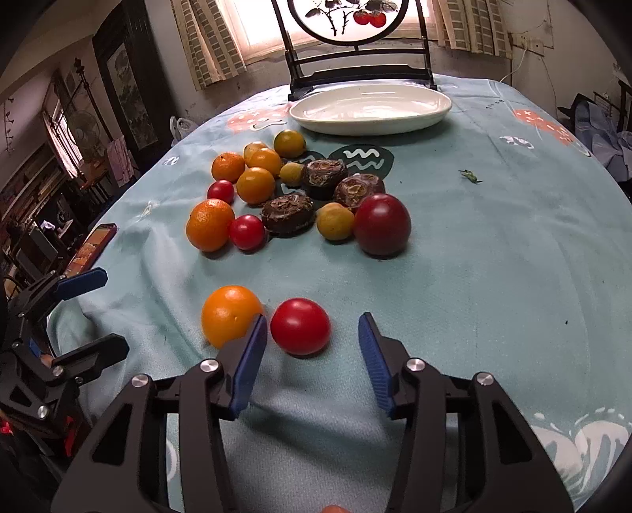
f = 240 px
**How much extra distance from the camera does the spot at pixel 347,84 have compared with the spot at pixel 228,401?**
19.3 in

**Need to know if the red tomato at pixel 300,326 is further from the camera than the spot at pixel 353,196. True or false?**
false

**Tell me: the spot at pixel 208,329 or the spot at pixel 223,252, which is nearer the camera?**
the spot at pixel 208,329

